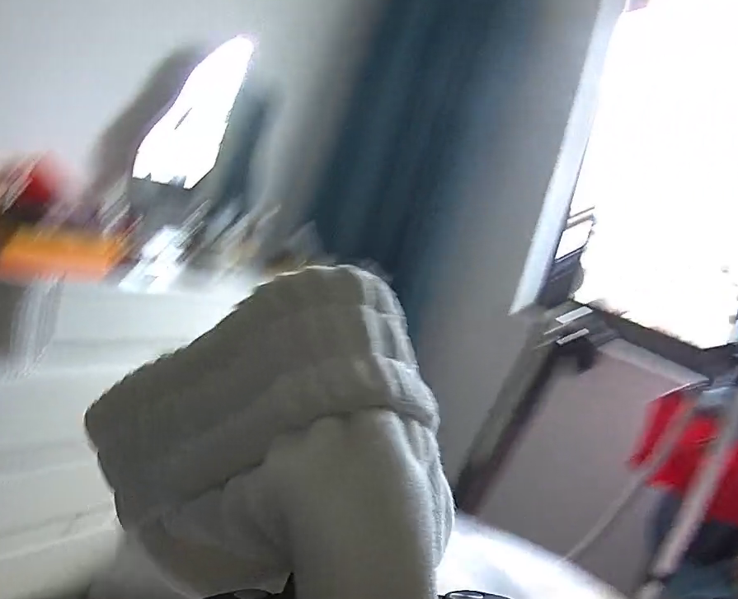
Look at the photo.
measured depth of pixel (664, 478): 1.21 m
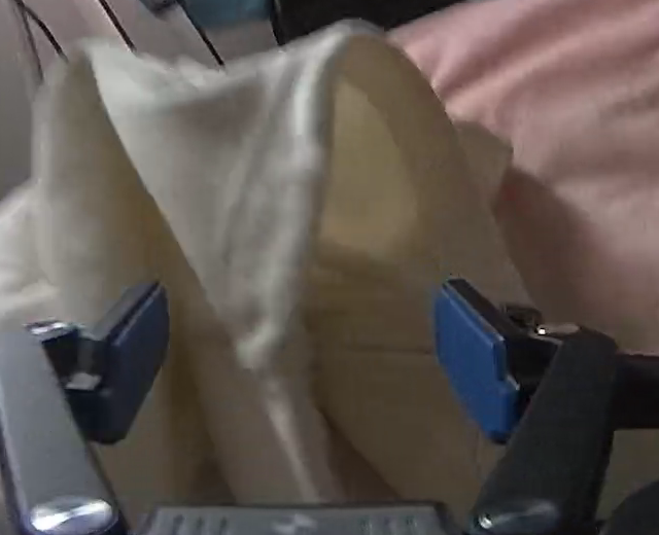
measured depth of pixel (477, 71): 0.34 m
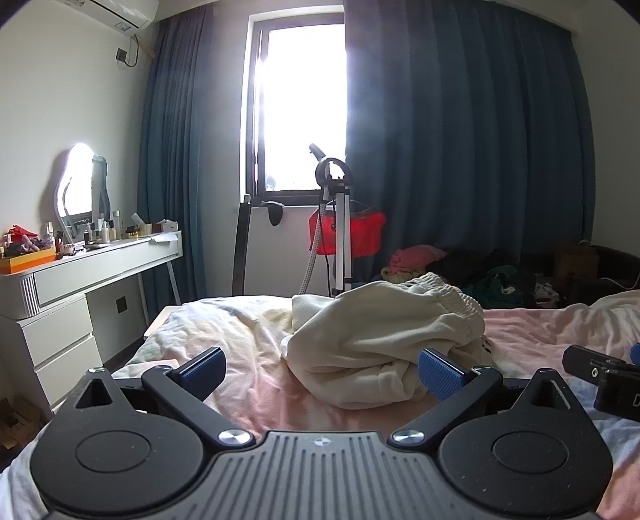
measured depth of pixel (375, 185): 1.63 m
